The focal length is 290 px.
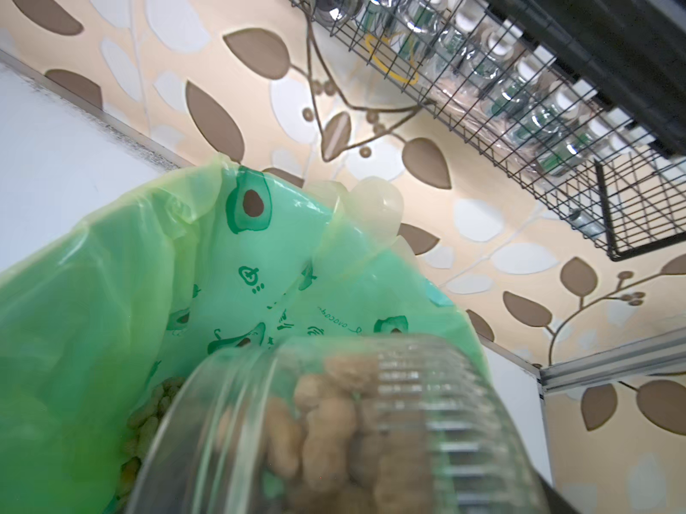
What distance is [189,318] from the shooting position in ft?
0.77

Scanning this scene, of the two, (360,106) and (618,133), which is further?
(360,106)

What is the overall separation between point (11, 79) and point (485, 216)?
0.73 meters

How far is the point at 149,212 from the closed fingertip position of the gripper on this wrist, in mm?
121

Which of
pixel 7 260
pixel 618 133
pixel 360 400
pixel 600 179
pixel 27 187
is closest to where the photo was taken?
pixel 360 400

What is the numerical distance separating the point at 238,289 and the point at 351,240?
111 millimetres

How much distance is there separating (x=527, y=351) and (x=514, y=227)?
0.974ft

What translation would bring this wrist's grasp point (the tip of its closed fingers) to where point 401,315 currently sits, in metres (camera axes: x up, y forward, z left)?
(0.010, 0.112, -0.042)

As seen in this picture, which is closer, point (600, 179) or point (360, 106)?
point (600, 179)

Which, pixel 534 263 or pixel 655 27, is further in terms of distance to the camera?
pixel 534 263

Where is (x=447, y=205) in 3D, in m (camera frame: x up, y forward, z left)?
(0.071, 0.421, -0.154)

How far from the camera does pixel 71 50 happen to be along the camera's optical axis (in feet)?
1.35

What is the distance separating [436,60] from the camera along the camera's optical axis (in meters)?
0.19

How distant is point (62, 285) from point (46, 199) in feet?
1.24

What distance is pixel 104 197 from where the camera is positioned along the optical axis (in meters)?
0.40

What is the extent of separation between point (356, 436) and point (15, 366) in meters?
0.13

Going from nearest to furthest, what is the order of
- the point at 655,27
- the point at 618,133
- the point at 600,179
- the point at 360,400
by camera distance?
the point at 360,400 → the point at 655,27 → the point at 618,133 → the point at 600,179

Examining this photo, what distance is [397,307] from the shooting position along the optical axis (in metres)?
0.21

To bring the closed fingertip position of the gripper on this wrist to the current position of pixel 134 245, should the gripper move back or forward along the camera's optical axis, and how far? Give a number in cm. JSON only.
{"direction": "forward", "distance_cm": 3.8}

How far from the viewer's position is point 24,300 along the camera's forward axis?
10.2 centimetres

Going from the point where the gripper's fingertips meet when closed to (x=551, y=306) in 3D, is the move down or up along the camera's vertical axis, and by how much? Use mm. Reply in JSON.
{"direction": "down", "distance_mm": 29}

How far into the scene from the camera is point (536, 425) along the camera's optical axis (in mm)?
524

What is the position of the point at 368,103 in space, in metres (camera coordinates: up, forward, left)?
(0.180, 0.357, -0.032)

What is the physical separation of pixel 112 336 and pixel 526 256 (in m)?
0.50

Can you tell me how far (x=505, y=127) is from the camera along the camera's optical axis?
7.73 inches

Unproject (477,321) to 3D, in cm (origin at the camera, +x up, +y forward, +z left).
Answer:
(-11.6, 56.4, -26.3)

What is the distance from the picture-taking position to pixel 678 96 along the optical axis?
0.14 meters
